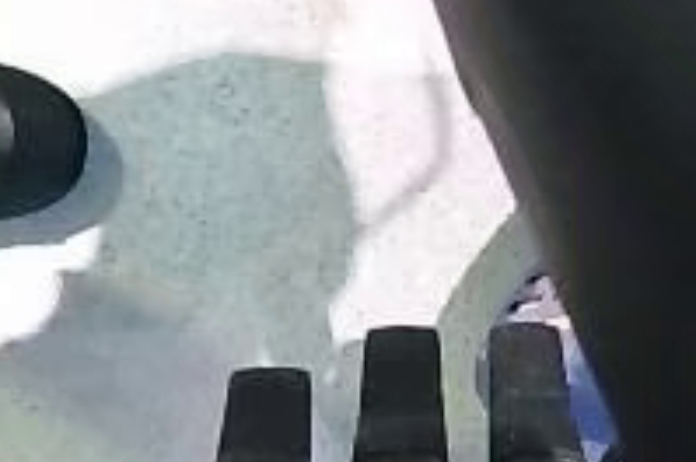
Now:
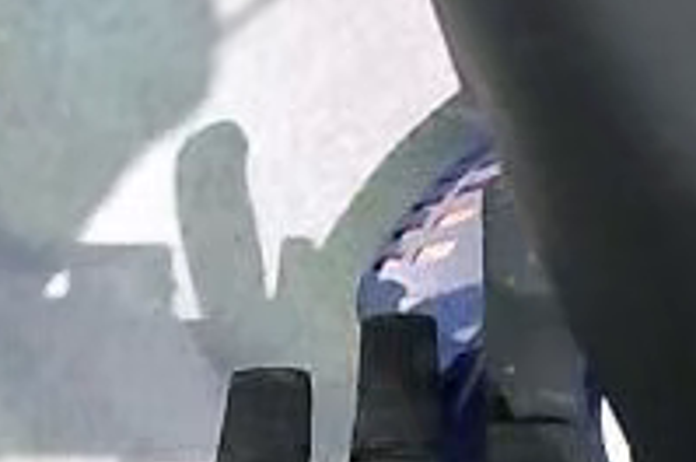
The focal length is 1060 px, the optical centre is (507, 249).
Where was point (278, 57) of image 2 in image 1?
[395, 139]
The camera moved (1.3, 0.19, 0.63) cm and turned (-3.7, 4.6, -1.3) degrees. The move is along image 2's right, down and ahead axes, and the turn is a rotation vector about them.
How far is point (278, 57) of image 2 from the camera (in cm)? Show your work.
In image 1: (395, 139)
Lens distortion: small
Corrected for the turn = (395, 139) rotated by (3.7, -4.6, 1.3) degrees = (310, 64)
Parallax in x = 310 - 278 = 32 px
Pixels from centre = 310 - 507 = -197 px
Depth = (focal length * move right - pixels from centre * move ahead) / parallax = (1060 * 1.3 - (-197) * 0.63) / 32 = (1378 - (-124.11)) / 32 = 1502.11 / 32 = 46.9 cm
